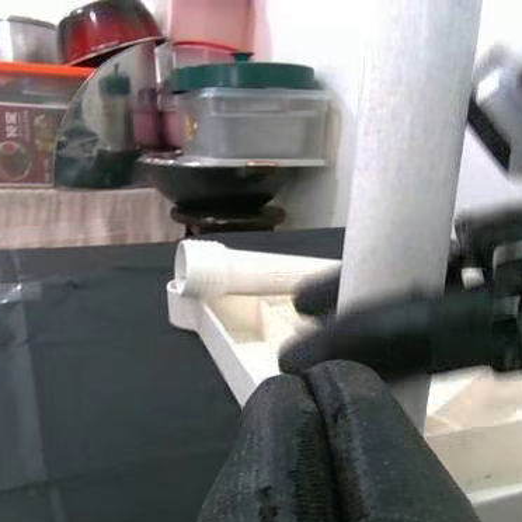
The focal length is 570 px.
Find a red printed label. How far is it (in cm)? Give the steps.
Pixel: (11, 136)
Edge pixels: (11, 184), (15, 104)
Size in the image = √((15 − 11)² + (184 − 104)²) = 80 px
Real size ≈ 15.7 cm
Distance from the camera = focal length × real size ÷ size in the image = 570 × 15.7 ÷ 80 = 111.9 cm
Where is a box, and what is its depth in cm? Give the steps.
Pixel: (6, 108)
Edge pixels: (8, 62), (8, 185)
Size in the image = 185 − 62 = 123 px
Real size ≈ 23.7 cm
Distance from the camera = focal length × real size ÷ size in the image = 570 × 23.7 ÷ 123 = 109.8 cm
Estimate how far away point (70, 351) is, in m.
0.447
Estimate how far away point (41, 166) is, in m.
1.191
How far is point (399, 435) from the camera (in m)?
0.071
